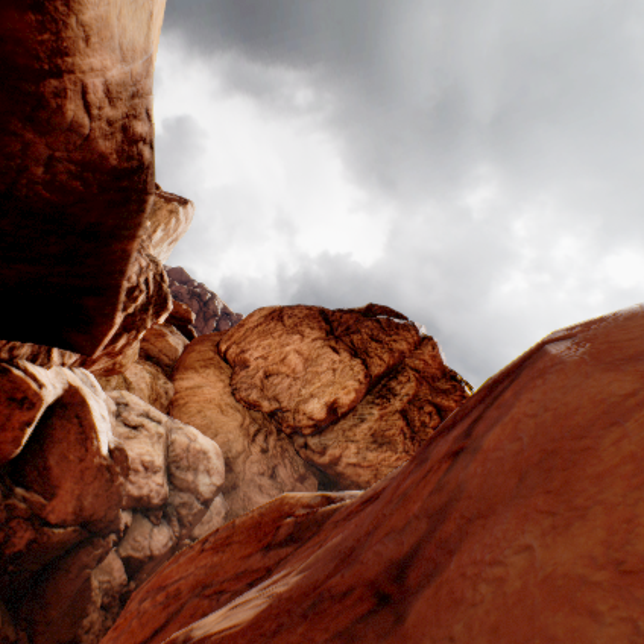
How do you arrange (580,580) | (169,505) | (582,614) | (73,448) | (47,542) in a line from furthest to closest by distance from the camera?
(169,505), (73,448), (47,542), (580,580), (582,614)

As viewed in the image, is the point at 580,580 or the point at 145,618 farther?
the point at 145,618

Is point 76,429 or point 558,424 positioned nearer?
point 558,424

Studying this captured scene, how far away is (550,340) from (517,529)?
2.88 m

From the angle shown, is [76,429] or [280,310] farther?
[280,310]

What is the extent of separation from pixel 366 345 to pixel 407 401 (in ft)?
16.9

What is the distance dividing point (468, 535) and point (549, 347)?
228 cm

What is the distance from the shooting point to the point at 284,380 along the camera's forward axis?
39.2m

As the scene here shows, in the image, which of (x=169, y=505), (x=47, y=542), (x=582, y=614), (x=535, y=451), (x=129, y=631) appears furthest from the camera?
(x=169, y=505)

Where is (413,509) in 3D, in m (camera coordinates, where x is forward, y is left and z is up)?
(4.49, -0.74, -1.56)

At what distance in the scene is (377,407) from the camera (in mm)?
37262

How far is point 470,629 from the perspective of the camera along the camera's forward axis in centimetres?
245

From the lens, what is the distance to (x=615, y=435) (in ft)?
9.46

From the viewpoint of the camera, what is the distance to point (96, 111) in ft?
5.10

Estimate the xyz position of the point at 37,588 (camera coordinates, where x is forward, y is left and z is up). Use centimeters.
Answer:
(1830, 1069, -983)

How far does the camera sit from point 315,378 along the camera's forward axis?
124 feet

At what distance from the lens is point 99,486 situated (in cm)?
1851

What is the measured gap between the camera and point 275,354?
40.3 metres

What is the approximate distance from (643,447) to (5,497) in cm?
1920

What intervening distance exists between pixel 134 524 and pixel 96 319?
3092 centimetres

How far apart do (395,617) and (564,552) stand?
4.50 ft

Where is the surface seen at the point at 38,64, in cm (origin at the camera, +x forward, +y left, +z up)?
(123, 81, 73)

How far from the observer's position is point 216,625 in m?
4.85
